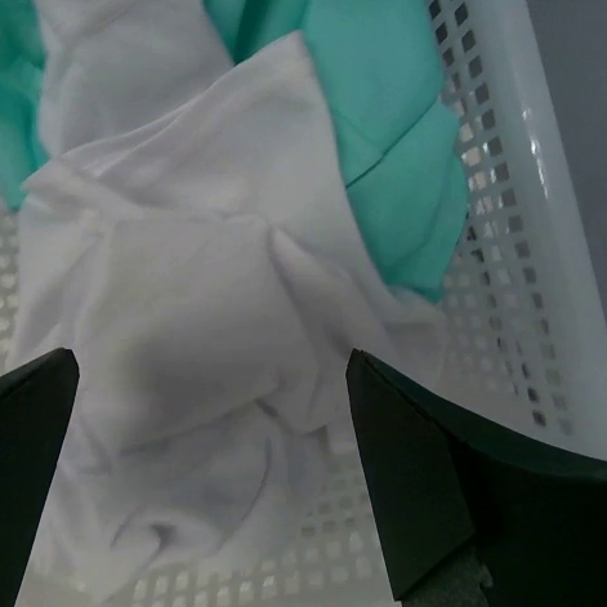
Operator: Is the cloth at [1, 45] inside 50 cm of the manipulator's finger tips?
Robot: Yes.
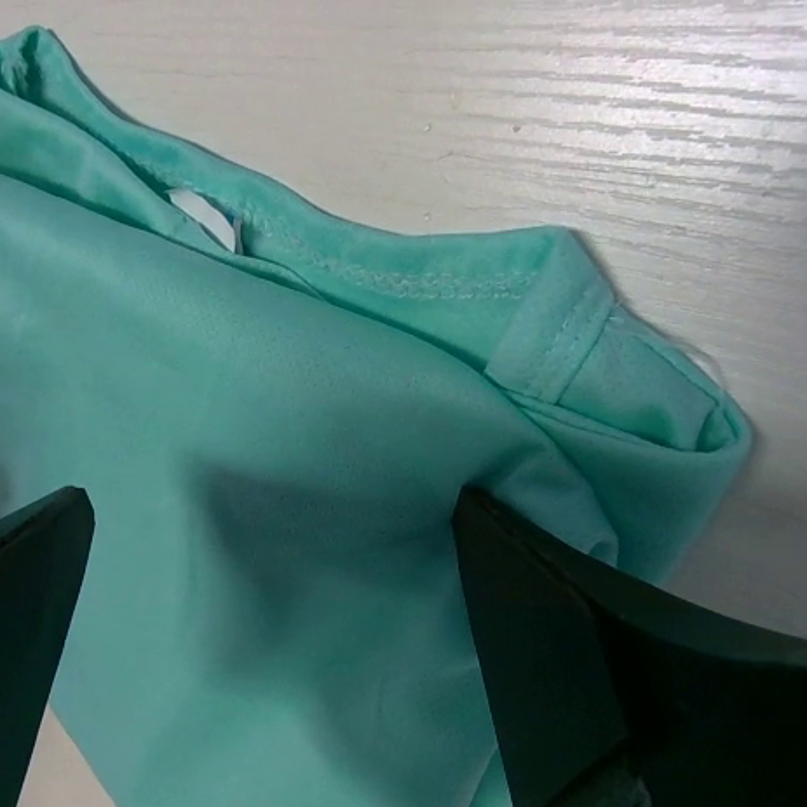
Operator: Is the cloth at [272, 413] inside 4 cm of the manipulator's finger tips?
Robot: Yes.
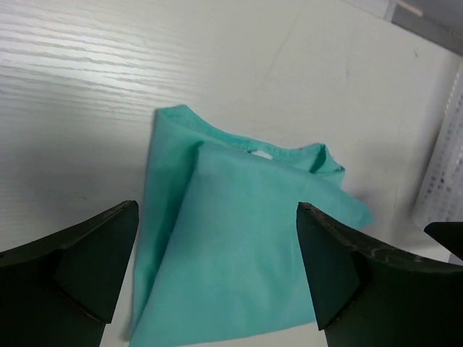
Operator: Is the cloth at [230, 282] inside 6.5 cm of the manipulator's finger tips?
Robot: No.
